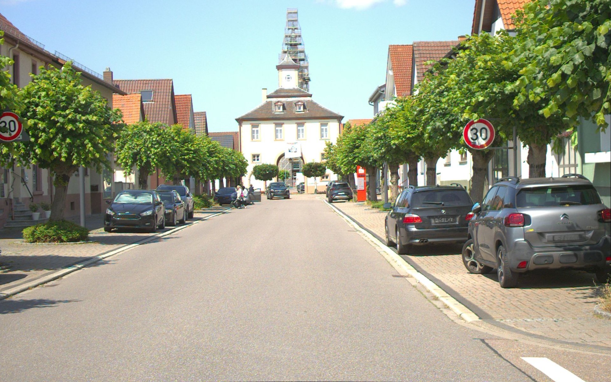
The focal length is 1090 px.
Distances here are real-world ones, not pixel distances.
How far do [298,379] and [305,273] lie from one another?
11074 mm

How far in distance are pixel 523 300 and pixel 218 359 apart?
651 centimetres

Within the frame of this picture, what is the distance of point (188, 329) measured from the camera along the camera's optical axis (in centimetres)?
1187

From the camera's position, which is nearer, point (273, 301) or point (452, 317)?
point (452, 317)

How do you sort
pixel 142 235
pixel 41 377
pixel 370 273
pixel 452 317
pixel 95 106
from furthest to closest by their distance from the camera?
pixel 142 235, pixel 95 106, pixel 370 273, pixel 452 317, pixel 41 377

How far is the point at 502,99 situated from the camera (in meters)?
18.8

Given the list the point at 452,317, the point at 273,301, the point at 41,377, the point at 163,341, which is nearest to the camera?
the point at 41,377

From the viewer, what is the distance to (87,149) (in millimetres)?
29638

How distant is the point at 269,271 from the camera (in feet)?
65.7

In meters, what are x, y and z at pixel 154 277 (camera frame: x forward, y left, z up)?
(19.57, 2.68, -1.60)

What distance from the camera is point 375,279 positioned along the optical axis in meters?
18.7

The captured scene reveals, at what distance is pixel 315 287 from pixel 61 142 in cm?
1529

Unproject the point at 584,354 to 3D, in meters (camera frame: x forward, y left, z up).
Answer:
(10.37, -2.67, -1.58)

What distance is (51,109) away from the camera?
29310 millimetres

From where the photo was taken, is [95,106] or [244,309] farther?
[95,106]

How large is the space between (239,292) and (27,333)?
4.61 meters

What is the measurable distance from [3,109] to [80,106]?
26.3 feet

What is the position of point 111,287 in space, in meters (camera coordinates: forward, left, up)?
(17.88, 3.15, -1.64)

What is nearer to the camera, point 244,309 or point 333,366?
point 333,366

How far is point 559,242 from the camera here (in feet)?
51.5

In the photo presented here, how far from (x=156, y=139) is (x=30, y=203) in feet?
27.8

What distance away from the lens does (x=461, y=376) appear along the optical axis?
875 cm

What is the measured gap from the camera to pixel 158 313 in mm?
13605
